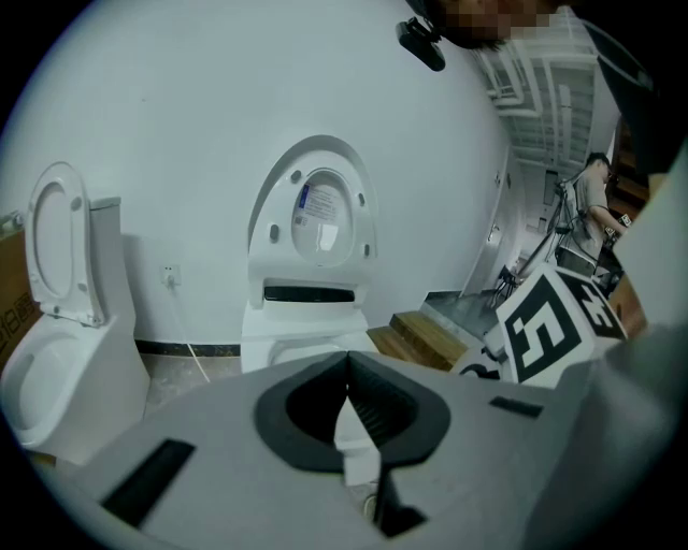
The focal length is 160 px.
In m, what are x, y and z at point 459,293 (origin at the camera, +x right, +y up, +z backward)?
(1.389, -0.241, -1.714)

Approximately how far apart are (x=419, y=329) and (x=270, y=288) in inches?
40.81

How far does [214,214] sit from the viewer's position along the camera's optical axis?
0.434 m

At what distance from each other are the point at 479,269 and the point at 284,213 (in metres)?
2.404

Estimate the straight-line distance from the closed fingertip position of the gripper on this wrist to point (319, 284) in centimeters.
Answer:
39.3

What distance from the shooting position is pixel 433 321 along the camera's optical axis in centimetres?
120.8

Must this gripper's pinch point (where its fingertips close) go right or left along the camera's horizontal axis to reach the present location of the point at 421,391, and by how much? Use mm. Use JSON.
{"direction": "right", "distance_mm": 27}

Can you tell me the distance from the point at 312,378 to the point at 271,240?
0.374 metres

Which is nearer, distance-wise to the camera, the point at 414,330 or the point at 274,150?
the point at 274,150

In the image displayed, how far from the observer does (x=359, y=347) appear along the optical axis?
49.5 centimetres

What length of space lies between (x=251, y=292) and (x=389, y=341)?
36.89 inches

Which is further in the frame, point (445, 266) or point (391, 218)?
point (445, 266)

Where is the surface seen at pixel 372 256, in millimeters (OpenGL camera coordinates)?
(95, 60, -542)

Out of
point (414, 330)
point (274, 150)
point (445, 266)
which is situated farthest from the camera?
point (445, 266)

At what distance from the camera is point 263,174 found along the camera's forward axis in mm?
455

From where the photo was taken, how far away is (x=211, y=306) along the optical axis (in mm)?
546

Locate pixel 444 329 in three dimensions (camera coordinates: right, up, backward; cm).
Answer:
(78.9, -43.8, -112.7)

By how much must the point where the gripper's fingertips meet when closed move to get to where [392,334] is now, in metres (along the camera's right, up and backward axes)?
(0.341, -0.386, -0.994)

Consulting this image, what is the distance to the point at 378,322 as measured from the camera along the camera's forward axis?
111.7 cm

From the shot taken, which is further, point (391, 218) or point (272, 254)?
point (391, 218)

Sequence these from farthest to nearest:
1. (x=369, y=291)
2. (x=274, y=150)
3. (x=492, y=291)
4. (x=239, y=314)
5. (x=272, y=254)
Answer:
1. (x=492, y=291)
2. (x=369, y=291)
3. (x=239, y=314)
4. (x=274, y=150)
5. (x=272, y=254)

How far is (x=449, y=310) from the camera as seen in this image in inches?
50.82

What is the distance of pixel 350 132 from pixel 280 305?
67.6 centimetres

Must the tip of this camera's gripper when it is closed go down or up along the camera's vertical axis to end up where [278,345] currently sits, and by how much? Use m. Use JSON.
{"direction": "down", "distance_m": 0.153}

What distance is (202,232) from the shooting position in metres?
0.437

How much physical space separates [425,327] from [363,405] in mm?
1217

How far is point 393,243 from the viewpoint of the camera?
86.2 centimetres
